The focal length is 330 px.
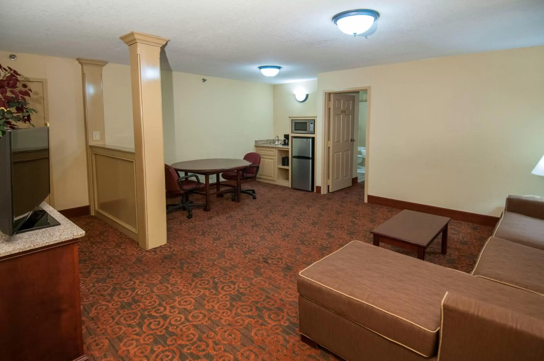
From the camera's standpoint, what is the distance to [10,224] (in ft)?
5.32

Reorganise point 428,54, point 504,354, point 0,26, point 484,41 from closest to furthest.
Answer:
point 504,354 → point 0,26 → point 484,41 → point 428,54

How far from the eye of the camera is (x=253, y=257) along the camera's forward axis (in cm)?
347

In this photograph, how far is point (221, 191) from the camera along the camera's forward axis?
570 centimetres

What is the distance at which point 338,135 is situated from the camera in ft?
21.3

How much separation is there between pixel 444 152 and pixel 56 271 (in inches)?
191

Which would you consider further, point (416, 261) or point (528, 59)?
point (528, 59)

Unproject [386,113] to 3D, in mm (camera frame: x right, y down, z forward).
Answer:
(1868, -1097, 5332)

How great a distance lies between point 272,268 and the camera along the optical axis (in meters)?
3.21

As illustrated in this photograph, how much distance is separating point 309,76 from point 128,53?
3.49 meters

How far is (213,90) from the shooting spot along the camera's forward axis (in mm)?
6617

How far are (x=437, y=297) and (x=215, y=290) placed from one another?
5.73 feet

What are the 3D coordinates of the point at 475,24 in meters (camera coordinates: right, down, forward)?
(1.90, -1.45, 3.05)

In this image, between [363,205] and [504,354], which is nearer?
[504,354]

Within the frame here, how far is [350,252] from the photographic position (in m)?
2.35

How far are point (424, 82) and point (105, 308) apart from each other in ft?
16.0

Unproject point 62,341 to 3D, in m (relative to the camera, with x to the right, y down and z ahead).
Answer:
(-1.18, 0.90, 1.83)

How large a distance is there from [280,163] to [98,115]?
3.70 meters

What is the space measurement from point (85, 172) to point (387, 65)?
493cm

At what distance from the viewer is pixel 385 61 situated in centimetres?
493

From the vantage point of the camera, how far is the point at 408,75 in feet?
16.4

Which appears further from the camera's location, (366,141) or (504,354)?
(366,141)

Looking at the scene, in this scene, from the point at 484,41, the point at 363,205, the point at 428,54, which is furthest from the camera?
the point at 363,205
